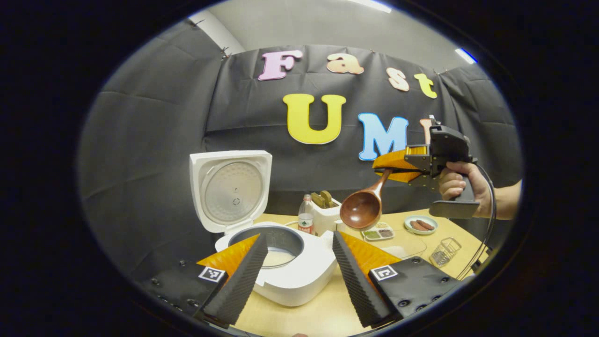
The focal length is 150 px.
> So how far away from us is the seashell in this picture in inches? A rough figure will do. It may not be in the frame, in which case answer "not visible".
not visible
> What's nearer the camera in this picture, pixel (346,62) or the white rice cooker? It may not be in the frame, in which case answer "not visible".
the white rice cooker
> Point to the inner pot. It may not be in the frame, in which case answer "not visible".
(277,258)
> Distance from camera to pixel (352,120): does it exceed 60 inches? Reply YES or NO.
NO
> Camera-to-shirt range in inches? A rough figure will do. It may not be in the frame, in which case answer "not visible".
not visible
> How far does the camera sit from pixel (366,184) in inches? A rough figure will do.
33 inches
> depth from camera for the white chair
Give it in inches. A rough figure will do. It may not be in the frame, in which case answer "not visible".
not visible
